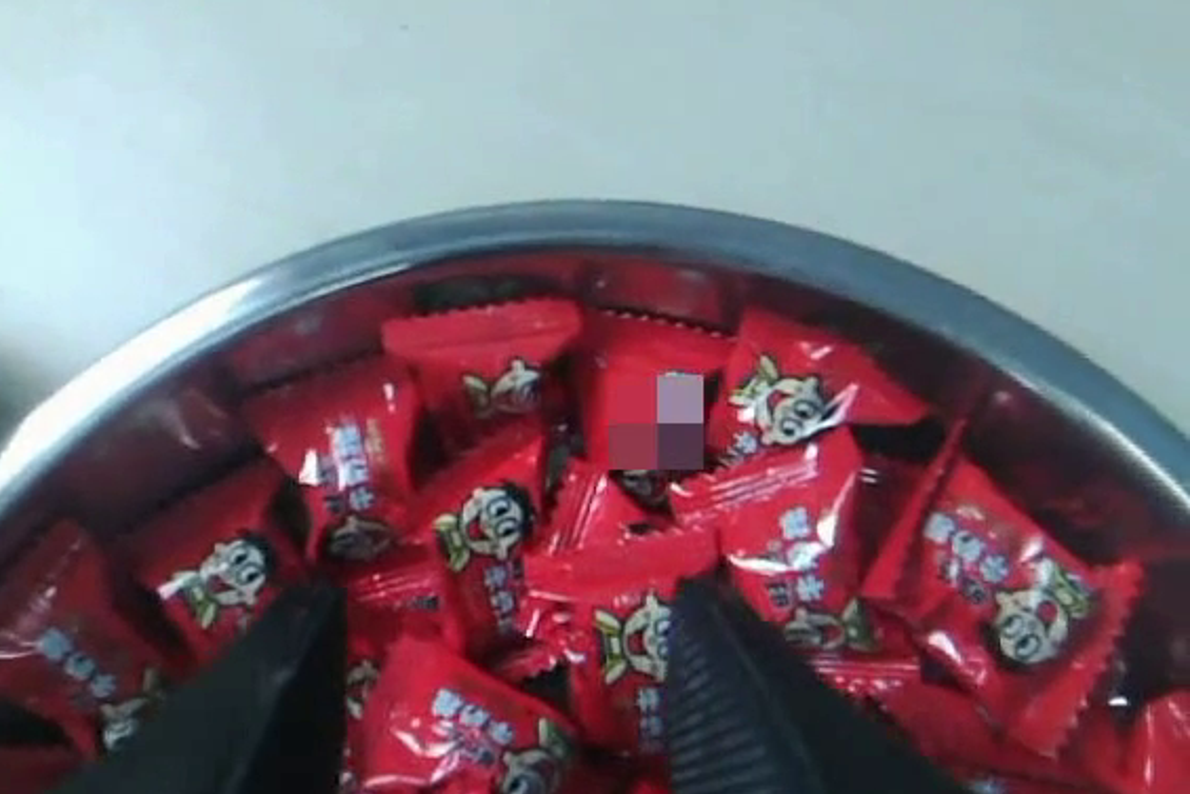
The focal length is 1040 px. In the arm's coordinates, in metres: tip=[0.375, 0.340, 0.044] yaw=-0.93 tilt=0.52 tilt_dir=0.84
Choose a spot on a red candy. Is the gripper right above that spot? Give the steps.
Red candy: at (335, 428)
Going straight down, the gripper lands at: (533, 621)
Gap right in the image ≈ -0.033 m
Gap up in the image ≈ 0.030 m
Image right, in the arm's axes = (cos(yaw), sin(yaw)) = (cos(-0.93), sin(-0.93)) = (0.598, -0.802)
Image up, in the arm's axes = (-sin(yaw), cos(yaw)) = (0.802, 0.598)
Move = gap right × image right + gap up × image up = -0.033 × (0.598, -0.802) + 0.030 × (0.802, 0.598) = (0.004, 0.044) m
Target = tip + move = (0.375, 0.340) + (0.004, 0.044) = (0.379, 0.384) m
Length of the move = √(0.004² + 0.044²) = 0.044 m
Lined up (within 0.02 m)? 0.044 ≥ 0.02, so no
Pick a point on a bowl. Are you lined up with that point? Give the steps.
Bowl: at (144, 424)
Going straight down, the gripper lands at: (533, 621)
Gap right in the image ≈ -0.060 m
Gap up in the image ≈ 0.028 m
Image right, in the arm's axes = (cos(yaw), sin(yaw)) = (cos(-0.93), sin(-0.93)) = (0.598, -0.802)
Image up, in the arm's axes = (-sin(yaw), cos(yaw)) = (0.802, 0.598)
Move = gap right × image right + gap up × image up = -0.060 × (0.598, -0.802) + 0.028 × (0.802, 0.598) = (-0.013, 0.065) m
Target = tip + move = (0.375, 0.340) + (-0.013, 0.065) = (0.362, 0.405) m
Length of the move = √((-0.013)² + 0.065²) = 0.066 m
Lined up (within 0.02 m)? 0.066 ≥ 0.02, so no
